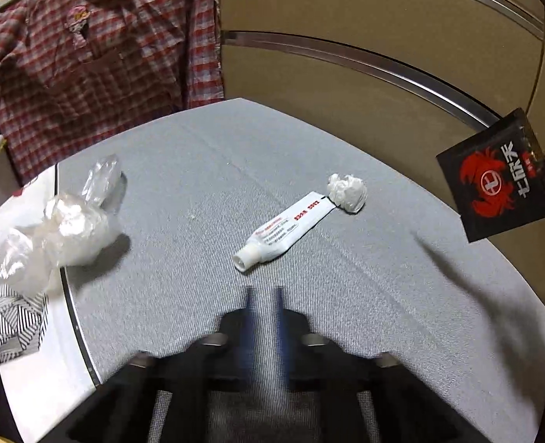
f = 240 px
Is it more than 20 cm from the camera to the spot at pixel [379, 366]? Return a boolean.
False
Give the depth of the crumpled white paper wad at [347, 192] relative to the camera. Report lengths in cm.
20.8 cm
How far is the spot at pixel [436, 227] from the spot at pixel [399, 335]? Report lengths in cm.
14.7 cm
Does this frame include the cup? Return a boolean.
False
